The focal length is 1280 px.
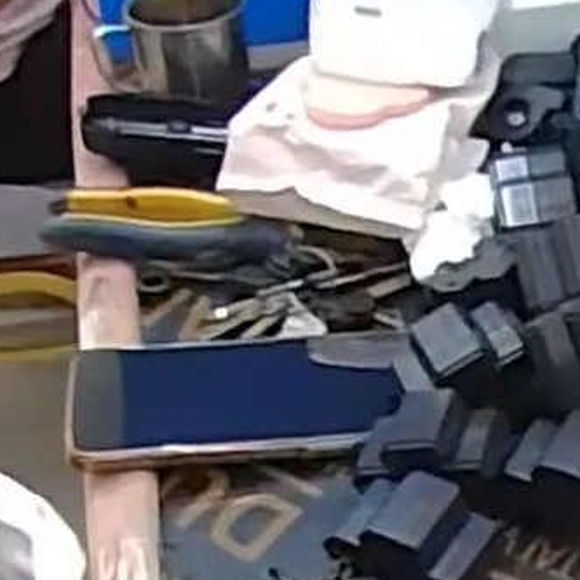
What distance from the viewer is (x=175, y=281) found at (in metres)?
0.660

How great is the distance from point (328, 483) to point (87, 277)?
18.8 centimetres

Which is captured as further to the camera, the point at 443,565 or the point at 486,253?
the point at 486,253

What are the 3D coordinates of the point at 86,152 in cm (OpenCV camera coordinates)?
(-11.8, -7.9, 74.3)

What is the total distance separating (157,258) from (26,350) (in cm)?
64.7

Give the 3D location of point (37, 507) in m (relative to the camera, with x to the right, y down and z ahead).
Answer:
(-0.123, 0.106, 0.613)

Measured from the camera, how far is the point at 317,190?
64.5 centimetres

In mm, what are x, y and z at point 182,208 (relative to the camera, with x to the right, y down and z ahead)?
(-57, -43, 673)

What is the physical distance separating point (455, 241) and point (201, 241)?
0.431 feet

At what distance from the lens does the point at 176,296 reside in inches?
25.74

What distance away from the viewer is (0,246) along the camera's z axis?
1.212m

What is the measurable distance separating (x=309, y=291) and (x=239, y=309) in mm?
36

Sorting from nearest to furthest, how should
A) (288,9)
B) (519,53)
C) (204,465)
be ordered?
(204,465), (519,53), (288,9)

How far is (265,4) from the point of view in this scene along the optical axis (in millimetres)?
1210

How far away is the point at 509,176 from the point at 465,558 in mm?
249

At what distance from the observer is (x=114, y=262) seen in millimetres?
664

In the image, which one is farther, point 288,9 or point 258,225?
point 288,9

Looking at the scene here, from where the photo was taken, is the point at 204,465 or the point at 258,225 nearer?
the point at 204,465

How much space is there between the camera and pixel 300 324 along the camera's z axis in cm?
62.1

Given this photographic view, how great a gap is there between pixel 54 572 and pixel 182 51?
1.202 feet

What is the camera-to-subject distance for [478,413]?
20.51 inches

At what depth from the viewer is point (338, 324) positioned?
0.616 meters

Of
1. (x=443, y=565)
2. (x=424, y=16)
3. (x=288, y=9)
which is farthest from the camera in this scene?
(x=288, y=9)
